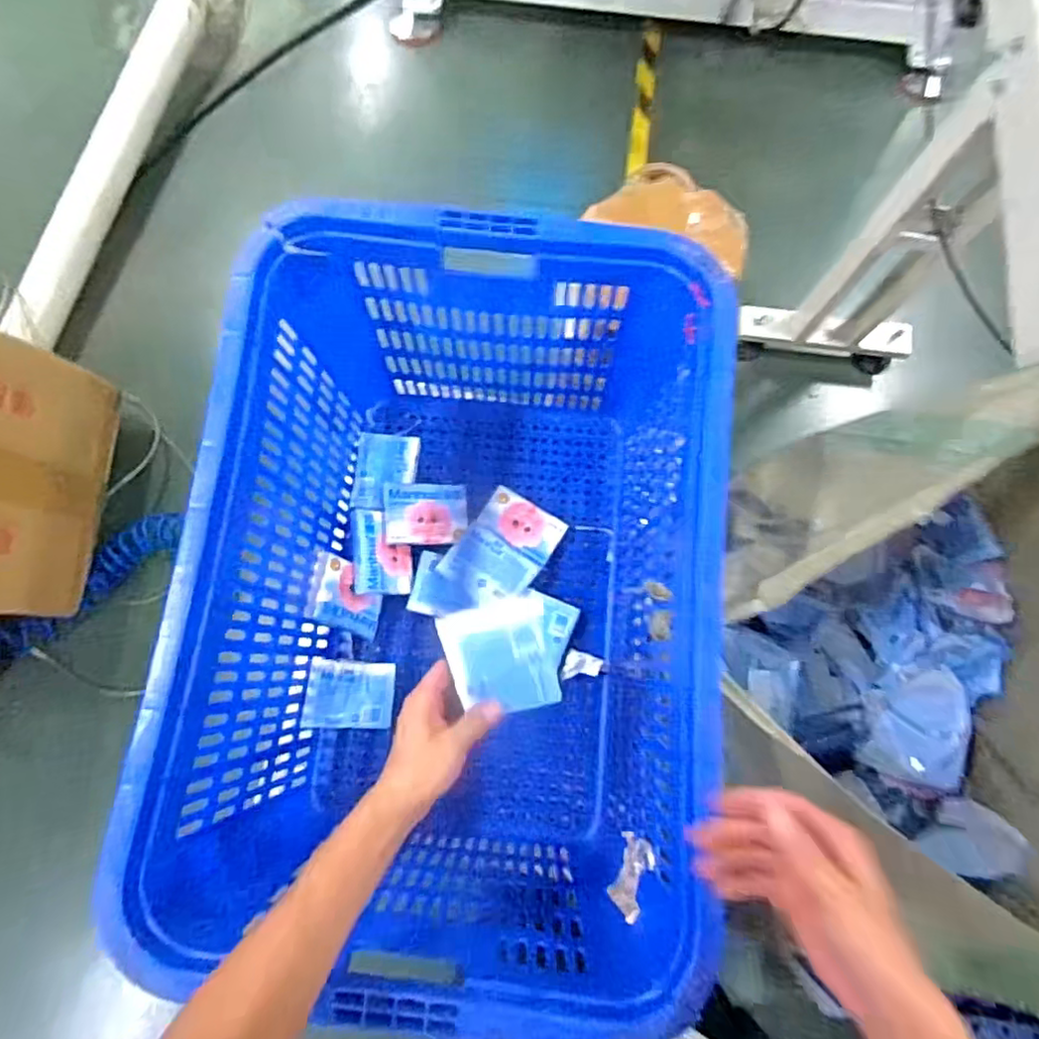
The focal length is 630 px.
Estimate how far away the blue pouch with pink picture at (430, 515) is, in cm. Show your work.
Opposite edges: (383, 516), (467, 516)
Physical size: about 12.0 cm
Size in the image = 467 - 383 = 84 px
Distance = focal length * physical size / size in the image = 630 * 12.0 / 84 = 90.0 cm
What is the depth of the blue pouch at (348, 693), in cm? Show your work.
Opposite edges: (305, 692), (394, 692)
Physical size: about 12.0 cm
Size in the image = 394 - 305 = 89 px
Distance = focal length * physical size / size in the image = 630 * 12.0 / 89 = 84.9 cm
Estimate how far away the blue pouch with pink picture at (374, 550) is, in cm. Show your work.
Opposite edges: (380, 511), (381, 595)
Physical size: about 11.8 cm
Size in the image = sqrt((381 - 380)^2 + (595 - 511)^2) = 84 px
Distance = focal length * physical size / size in the image = 630 * 11.8 / 84 = 88.5 cm
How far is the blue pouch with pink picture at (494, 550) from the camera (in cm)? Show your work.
Opposite edges: (531, 501), (444, 613)
Physical size: about 20.2 cm
Size in the image = sqrt((531 - 444)^2 + (613 - 501)^2) = 142 px
Distance = focal length * physical size / size in the image = 630 * 20.2 / 142 = 89.6 cm
